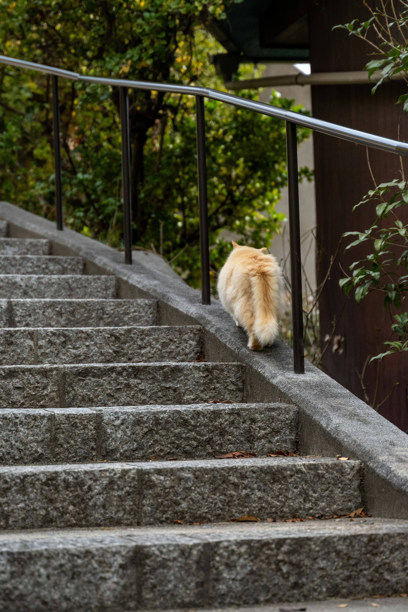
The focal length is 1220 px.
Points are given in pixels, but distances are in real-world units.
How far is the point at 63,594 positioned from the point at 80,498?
0.64 meters

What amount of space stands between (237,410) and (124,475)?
0.97 metres

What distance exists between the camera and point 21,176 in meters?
14.3

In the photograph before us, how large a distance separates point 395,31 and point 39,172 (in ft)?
24.1

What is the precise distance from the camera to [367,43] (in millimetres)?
8016

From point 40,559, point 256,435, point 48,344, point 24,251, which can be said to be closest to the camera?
point 40,559

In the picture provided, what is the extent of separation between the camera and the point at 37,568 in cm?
291

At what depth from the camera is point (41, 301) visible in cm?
638

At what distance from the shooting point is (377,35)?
777 cm

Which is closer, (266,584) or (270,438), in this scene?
(266,584)

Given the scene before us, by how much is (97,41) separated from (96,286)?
479cm

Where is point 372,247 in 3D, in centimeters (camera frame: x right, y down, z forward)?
(109, -38, 789)

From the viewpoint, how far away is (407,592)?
323cm

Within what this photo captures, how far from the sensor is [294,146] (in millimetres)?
5012

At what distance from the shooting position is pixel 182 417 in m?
4.39

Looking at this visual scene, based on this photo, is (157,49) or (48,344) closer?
(48,344)

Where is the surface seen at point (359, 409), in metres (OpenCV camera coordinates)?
(0.56, 0.38, 4.45)

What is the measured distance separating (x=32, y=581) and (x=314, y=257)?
56.9 feet

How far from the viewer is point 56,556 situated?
2928mm

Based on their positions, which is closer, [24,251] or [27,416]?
[27,416]

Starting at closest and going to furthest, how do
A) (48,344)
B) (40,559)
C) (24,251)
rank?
(40,559) → (48,344) → (24,251)

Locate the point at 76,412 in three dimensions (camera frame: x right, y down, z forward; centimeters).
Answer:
(-44, 37, 420)

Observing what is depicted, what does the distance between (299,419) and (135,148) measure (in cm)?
795
